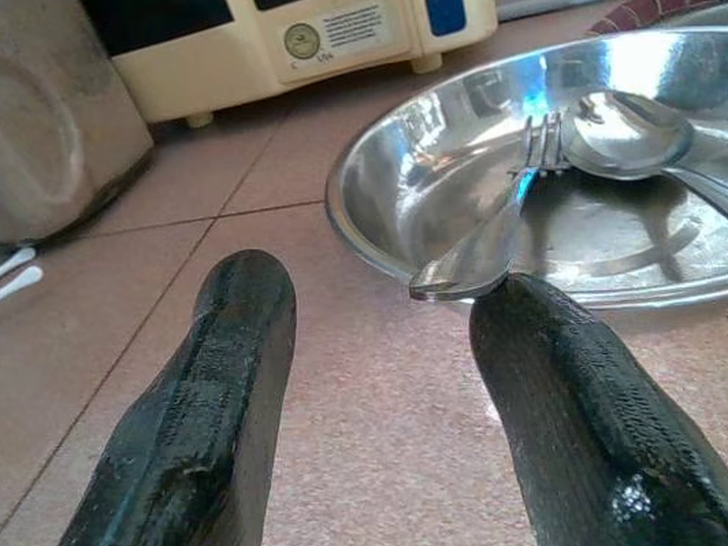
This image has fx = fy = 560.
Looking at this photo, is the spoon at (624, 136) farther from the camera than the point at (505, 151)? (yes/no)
No.
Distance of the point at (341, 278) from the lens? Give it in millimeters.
198
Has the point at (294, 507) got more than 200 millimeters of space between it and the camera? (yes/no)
No.
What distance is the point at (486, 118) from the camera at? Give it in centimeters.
22.7
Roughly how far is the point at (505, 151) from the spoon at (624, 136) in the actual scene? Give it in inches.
1.9
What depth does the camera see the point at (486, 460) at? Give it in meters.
0.127
